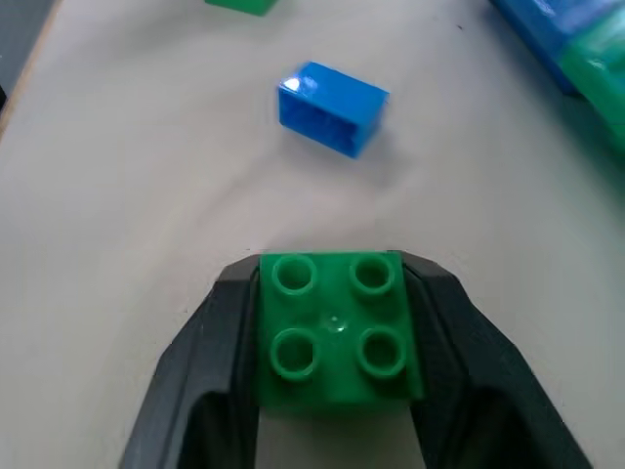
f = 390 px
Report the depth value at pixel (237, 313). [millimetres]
about 67 millimetres
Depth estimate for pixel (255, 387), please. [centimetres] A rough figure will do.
about 7 centimetres
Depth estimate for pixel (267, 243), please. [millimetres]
about 110 millimetres
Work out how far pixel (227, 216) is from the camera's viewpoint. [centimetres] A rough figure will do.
about 11 centimetres
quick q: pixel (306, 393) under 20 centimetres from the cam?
yes
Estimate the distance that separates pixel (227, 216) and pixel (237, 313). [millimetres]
about 52 millimetres
